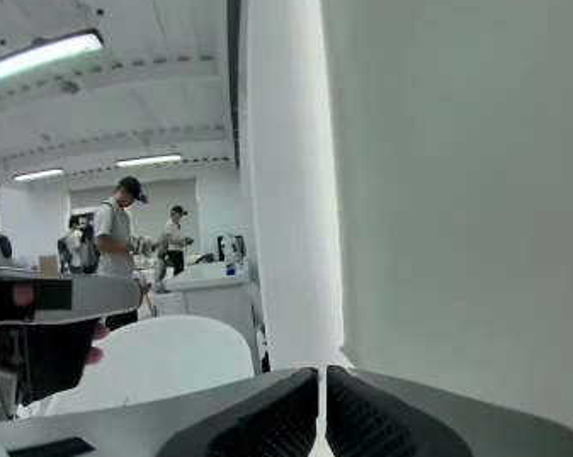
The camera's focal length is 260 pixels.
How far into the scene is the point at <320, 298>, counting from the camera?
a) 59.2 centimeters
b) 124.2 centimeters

a

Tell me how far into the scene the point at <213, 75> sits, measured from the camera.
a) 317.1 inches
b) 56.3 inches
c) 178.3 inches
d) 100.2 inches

d

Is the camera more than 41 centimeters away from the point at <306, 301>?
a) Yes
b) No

a

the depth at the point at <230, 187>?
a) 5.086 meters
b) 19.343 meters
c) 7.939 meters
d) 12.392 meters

a

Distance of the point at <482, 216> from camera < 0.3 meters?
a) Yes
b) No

a

